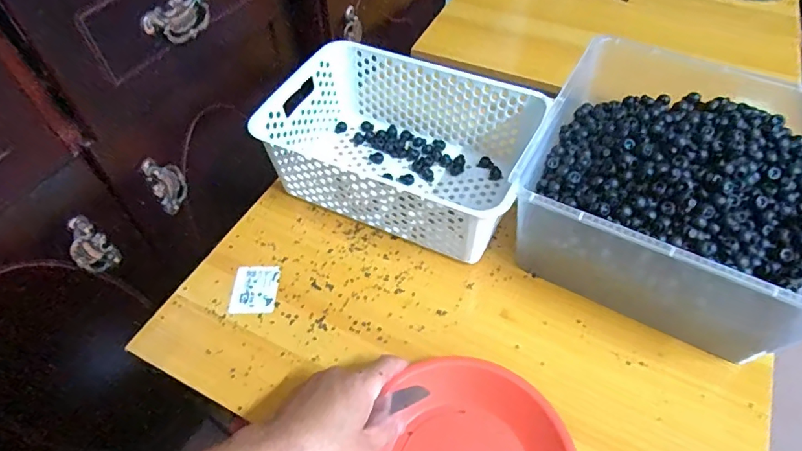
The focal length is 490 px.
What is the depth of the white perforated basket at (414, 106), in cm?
61.1
